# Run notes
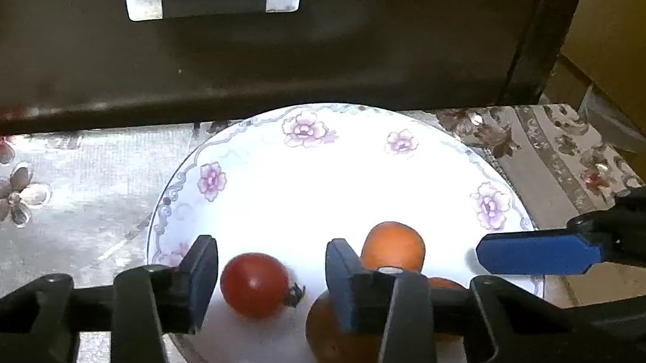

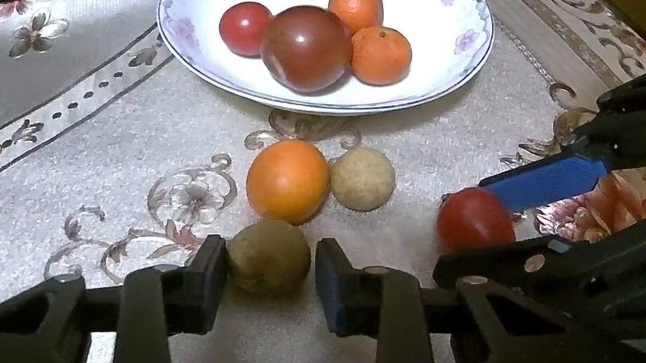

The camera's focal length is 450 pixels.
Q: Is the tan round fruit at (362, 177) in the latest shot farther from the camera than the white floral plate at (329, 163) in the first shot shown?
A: No.
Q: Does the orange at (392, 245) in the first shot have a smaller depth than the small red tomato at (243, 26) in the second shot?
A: Yes.
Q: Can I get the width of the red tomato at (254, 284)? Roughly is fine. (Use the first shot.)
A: 3cm.
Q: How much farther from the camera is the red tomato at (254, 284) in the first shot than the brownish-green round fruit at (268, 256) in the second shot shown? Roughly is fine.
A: 3cm.
